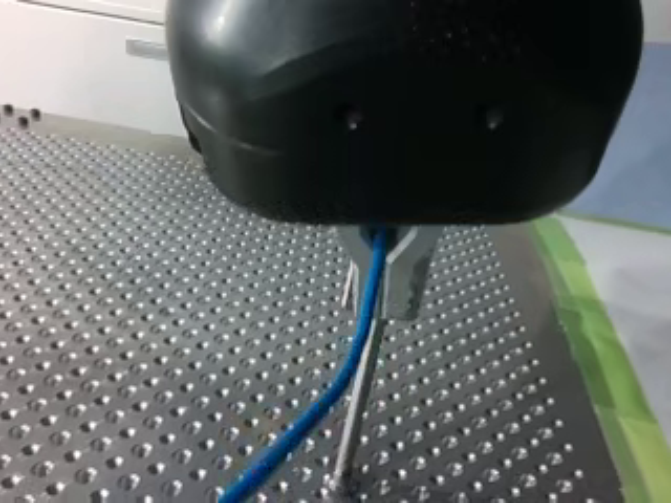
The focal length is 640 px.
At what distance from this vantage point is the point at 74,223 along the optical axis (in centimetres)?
50.5

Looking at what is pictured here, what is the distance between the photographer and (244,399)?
357mm

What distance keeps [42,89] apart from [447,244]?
2.906 ft

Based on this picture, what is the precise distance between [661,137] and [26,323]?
2.706 ft

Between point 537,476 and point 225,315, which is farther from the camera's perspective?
point 225,315

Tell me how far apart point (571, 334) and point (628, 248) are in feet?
0.744

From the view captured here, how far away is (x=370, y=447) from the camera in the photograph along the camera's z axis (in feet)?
1.114

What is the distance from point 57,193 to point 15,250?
10.4 cm

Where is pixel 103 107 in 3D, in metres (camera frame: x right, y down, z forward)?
(-0.418, -0.259, 1.162)

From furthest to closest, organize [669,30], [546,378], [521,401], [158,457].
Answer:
[669,30] → [546,378] → [521,401] → [158,457]

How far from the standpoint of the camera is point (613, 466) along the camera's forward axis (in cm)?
35.9

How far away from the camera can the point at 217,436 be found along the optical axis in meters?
0.329

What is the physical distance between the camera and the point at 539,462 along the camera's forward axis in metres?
0.351

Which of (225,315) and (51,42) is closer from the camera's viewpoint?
(225,315)

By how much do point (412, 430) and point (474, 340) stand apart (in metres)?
0.113

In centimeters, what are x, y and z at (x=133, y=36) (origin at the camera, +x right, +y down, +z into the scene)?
(-34.8, -36.9, 111.2)

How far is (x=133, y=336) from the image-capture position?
1.290 feet

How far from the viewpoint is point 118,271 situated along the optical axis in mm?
453

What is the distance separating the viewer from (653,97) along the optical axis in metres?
0.949

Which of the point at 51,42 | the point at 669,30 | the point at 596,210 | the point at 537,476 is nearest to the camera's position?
the point at 537,476

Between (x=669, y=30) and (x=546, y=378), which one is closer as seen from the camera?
(x=546, y=378)

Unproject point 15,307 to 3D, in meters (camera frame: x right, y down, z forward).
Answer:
(-0.199, 0.035, 0.397)

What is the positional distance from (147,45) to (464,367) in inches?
36.21
